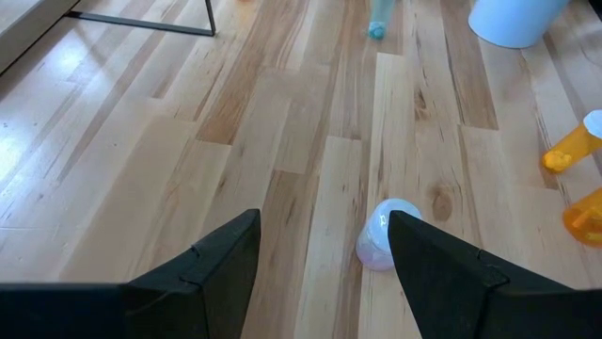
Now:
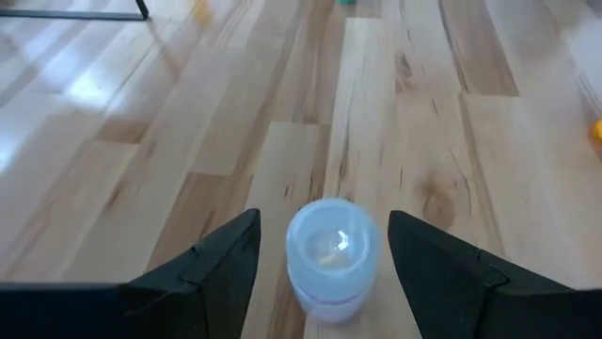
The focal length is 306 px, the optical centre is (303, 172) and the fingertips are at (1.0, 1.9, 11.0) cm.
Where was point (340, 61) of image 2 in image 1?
[373, 91]
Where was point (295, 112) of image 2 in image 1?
[344, 129]
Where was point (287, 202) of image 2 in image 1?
[345, 196]
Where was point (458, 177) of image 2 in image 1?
[455, 185]
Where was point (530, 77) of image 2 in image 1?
[507, 116]
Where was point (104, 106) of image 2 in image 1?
[197, 112]
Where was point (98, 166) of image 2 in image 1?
[204, 160]
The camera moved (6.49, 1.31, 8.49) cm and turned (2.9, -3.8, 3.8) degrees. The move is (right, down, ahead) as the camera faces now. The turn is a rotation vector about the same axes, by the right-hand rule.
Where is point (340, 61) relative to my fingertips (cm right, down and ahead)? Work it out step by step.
Match in image 1: (373, 91)
Lens distortion: small
Corrected for the turn = (373, 91) rotated by (-2.9, 3.8, -3.8) degrees = (389, 101)
Parallax in x = 389 - 340 = 49 px
Pixels from centre = 389 - 303 = 86 px
Depth = (focal length * move right - pixels from centre * move ahead) / parallax = (306 * 6.49 - 86 * 8.49) / 49 = (1985.94 - 730.14) / 49 = 1255.8 / 49 = 25.6 cm
Right of the camera = (x - centre x) * depth / focal length = (340 - 303) * 25.6 / 306 = 3.1 cm
Down from the camera = (y - centre y) * depth / focal length = (61 - 172) * 25.6 / 306 = -9.3 cm
Offset = (right, down, depth) - fingertips = (3.1, -9.3, 25.6) - (1.0, 1.9, 11.0) = (2.1, -11.2, 14.6) cm
Between the fingers? no
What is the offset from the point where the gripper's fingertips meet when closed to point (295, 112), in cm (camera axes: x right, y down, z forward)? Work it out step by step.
Match in image 1: (344, 129)
Lens distortion: small
Corrected for the turn = (344, 129) rotated by (-2.9, 3.8, -3.8) degrees = (362, 141)
Parallax in x = 362 - 295 = 67 px
Pixels from centre = 362 - 303 = 59 px
Depth = (focal length * move right - pixels from centre * move ahead) / parallax = (306 * 6.49 - 59 * 8.49) / 67 = (1985.94 - 500.91) / 67 = 1485.03 / 67 = 22.2 cm
Right of the camera = (x - centre x) * depth / focal length = (295 - 303) * 22.2 / 306 = -0.6 cm
Down from the camera = (y - centre y) * depth / focal length = (112 - 172) * 22.2 / 306 = -4.4 cm
Offset = (right, down, depth) - fingertips = (-0.6, -4.4, 22.2) - (1.0, 1.9, 11.0) = (-1.6, -6.3, 11.2) cm
Between the fingers? no
